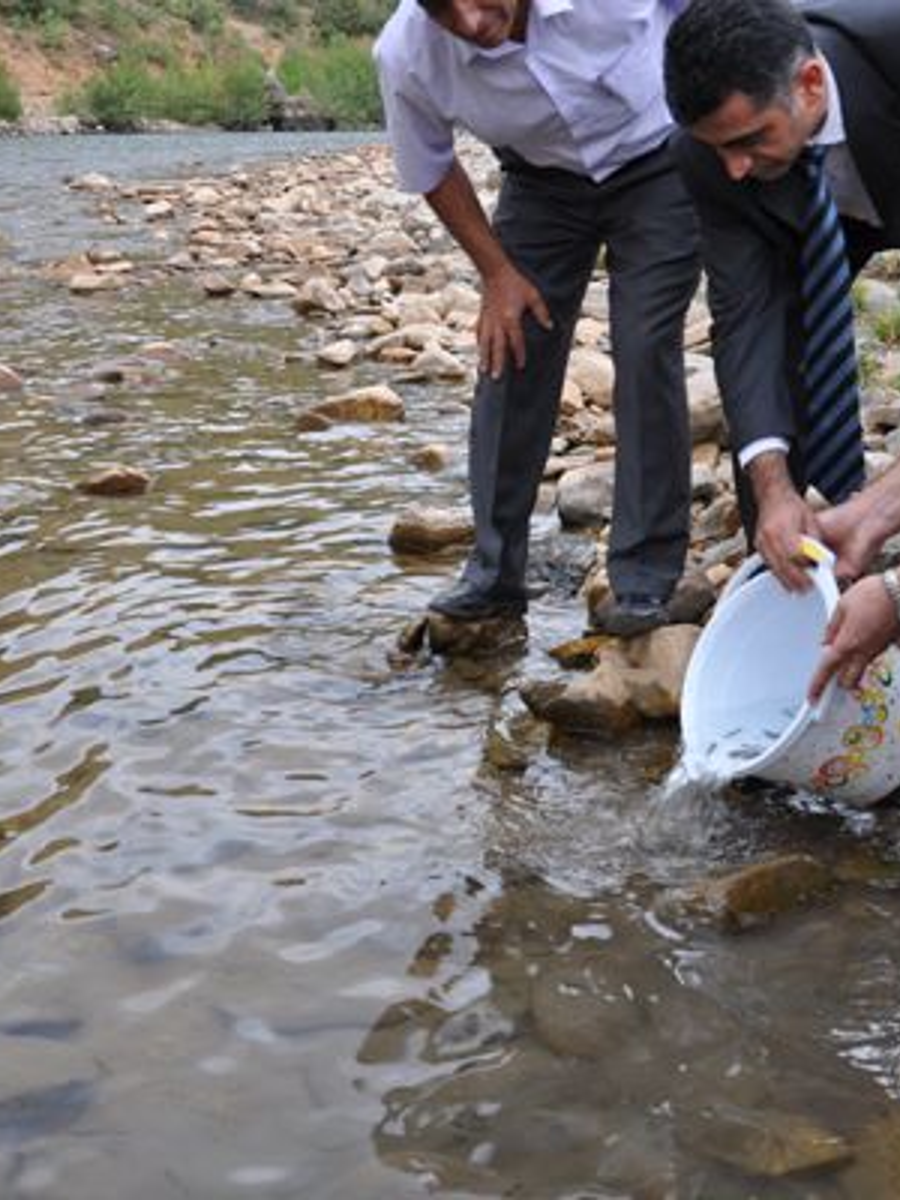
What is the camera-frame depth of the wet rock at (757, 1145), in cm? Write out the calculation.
Edge pixels: (683, 1134), (851, 1153)
Physical span across the line of sight ≈ 20.5 cm
Apparent span = √((851 - 683)² + (1153 - 1134)²) = 169 px
Focal length ≈ 1720 px
Depth = focal length × physical span / apparent span = 1720 × 20.5 / 169 = 208.6 cm
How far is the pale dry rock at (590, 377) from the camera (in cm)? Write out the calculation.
Edge pixels: (590, 348), (590, 403)
Physical span across the line of sight ≈ 19.9 cm
Apparent span = 403 - 348 = 55 px
Depth = focal length × physical span / apparent span = 1720 × 19.9 / 55 = 622.3 cm
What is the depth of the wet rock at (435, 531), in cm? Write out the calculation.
Edge pixels: (388, 532), (473, 532)
Physical span across the line of sight ≈ 22.9 cm
Apparent span = 473 - 388 = 85 px
Depth = focal length × physical span / apparent span = 1720 × 22.9 / 85 = 463.4 cm
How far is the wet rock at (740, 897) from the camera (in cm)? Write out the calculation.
Edge pixels: (676, 917), (827, 867)
Physical span across the line of sight ≈ 24.7 cm
Apparent span = √((827 - 676)² + (917 - 867)²) = 159 px
Depth = focal length × physical span / apparent span = 1720 × 24.7 / 159 = 267.2 cm
